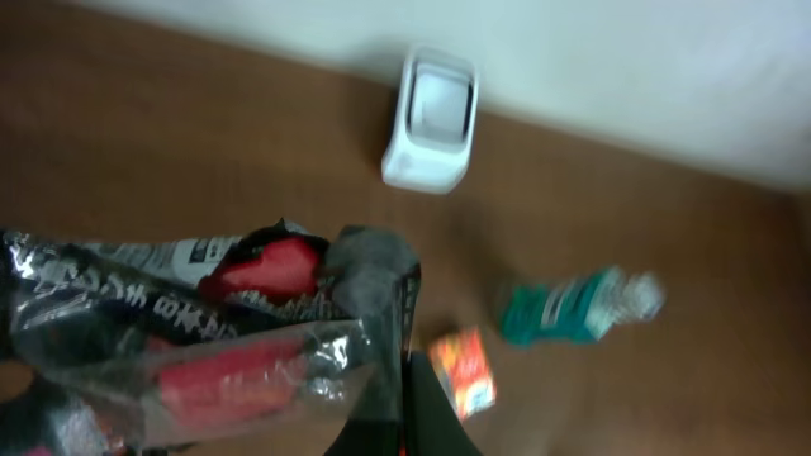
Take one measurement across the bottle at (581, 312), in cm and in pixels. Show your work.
Real span ≈ 6.1 cm
Edges: (575, 278), (587, 342)
Apparent span = √((587 − 575)² + (342 − 278)²) = 65 px
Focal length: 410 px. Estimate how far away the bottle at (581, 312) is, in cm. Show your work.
Depth = focal length × real span ÷ apparent span = 410 × 6.1 ÷ 65 = 38.5 cm
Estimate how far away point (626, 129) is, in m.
0.643
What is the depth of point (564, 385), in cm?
48.9
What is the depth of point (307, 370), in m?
0.070
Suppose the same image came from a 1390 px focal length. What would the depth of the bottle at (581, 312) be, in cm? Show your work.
Depth = focal length × real span ÷ apparent span = 1390 × 6.1 ÷ 65 = 130.4 cm
